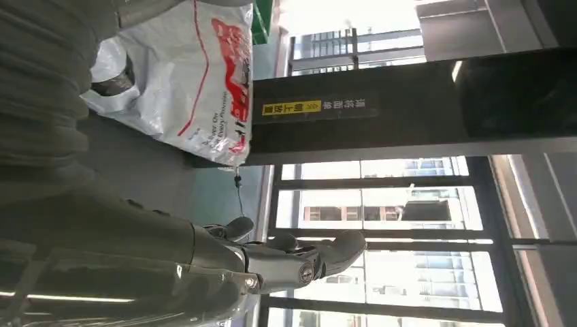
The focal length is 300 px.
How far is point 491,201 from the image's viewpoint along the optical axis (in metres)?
2.054

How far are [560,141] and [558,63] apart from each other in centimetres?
11.3

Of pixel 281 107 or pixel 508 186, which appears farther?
pixel 508 186

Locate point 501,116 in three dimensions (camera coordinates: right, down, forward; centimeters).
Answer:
(25.9, -6.0, 35.6)

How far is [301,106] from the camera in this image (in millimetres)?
431

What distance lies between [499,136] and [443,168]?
7.048ft

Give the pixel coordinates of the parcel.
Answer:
(183, 75)

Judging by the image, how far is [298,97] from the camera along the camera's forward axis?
0.440m

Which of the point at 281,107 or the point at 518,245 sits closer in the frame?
the point at 281,107

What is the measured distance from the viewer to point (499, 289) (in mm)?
1834

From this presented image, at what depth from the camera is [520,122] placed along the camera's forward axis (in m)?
0.348

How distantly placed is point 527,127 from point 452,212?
2048 mm

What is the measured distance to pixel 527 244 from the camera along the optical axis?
191.1 cm

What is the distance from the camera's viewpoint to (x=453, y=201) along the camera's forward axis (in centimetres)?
216.2

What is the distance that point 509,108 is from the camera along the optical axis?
358 millimetres

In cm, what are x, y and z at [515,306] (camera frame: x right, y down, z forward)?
(138.2, 86.1, 177.8)

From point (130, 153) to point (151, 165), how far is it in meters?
0.036
